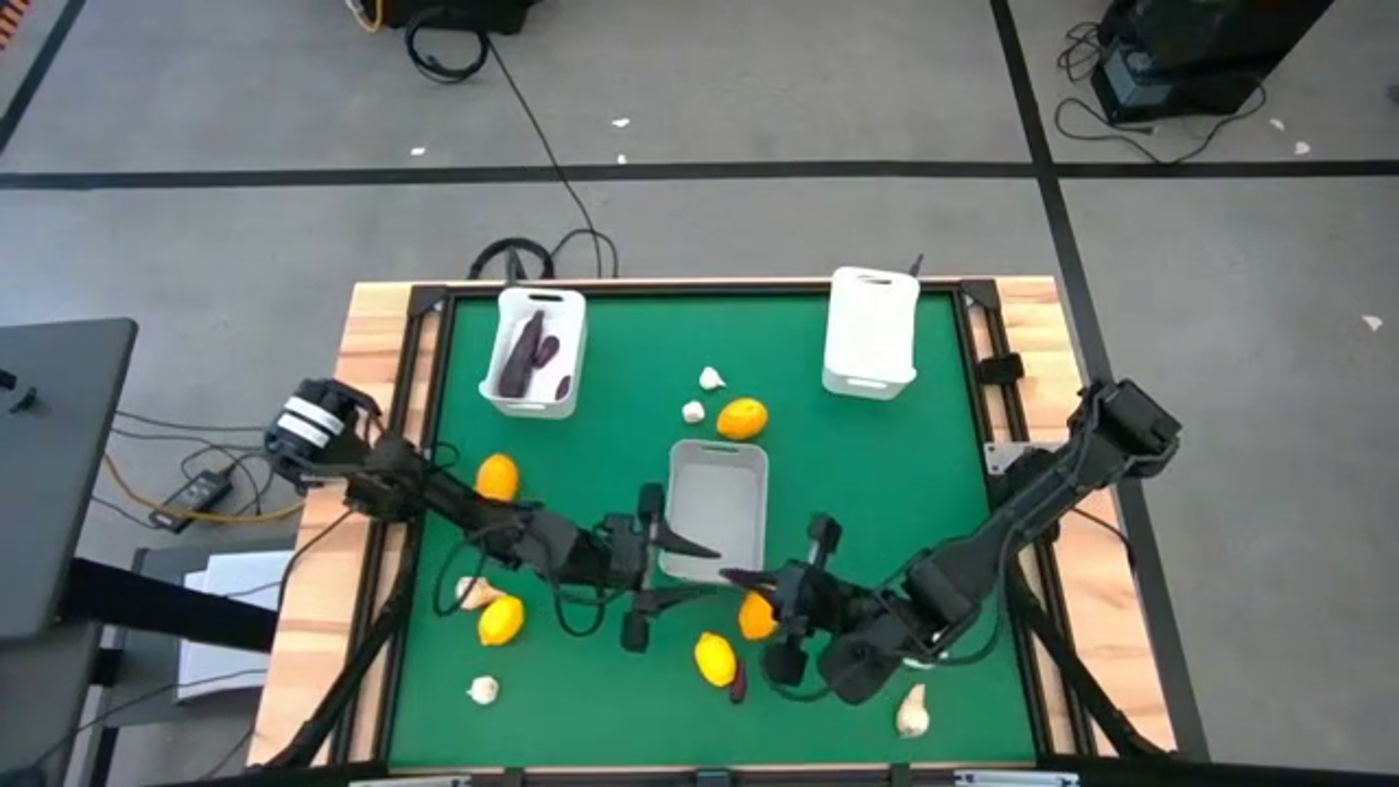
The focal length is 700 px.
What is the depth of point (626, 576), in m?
0.730
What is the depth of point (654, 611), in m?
0.756
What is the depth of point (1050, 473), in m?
0.637
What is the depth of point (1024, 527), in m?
0.638
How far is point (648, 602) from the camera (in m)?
0.767
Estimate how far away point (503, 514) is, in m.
0.786
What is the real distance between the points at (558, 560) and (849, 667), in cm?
30.5
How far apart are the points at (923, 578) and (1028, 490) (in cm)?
12.6
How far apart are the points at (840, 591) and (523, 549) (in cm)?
32.8
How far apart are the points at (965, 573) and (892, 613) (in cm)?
7.6
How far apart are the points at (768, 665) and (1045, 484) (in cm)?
32.6
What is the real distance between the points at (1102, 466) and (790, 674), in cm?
36.4
